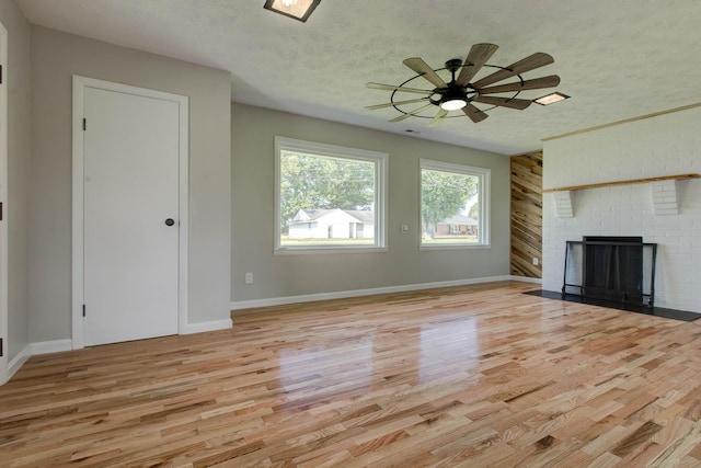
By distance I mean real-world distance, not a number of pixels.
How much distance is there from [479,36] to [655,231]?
3.73 meters

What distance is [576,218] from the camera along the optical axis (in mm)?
5301

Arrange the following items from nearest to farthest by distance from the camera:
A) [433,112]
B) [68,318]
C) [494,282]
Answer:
[68,318], [433,112], [494,282]

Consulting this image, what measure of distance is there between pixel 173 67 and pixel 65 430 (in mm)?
2875

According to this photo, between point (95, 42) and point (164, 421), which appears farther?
point (95, 42)

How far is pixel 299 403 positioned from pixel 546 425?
50.0 inches

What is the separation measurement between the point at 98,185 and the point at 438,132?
4413 mm

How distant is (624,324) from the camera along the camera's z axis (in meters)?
3.59

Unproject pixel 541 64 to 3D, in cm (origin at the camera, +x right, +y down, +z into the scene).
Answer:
(131, -116, 237)

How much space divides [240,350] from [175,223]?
1.30 meters

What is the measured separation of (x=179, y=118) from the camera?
3.16m

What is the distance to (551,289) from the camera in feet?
18.3

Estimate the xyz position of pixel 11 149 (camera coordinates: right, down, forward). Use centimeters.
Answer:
(-224, -56, 229)

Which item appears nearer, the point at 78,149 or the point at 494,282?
the point at 78,149

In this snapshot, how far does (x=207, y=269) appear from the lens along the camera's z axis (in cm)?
330

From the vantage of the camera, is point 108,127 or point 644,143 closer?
point 108,127

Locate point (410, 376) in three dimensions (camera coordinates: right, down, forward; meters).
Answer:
(0.39, 0.94, 2.29)

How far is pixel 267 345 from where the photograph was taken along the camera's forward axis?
289 cm

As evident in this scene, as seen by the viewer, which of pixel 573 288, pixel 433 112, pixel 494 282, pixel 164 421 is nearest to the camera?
pixel 164 421

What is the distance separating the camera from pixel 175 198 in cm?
315

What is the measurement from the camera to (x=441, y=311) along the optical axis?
13.6ft

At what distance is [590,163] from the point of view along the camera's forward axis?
201 inches

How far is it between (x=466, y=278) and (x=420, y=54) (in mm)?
4353
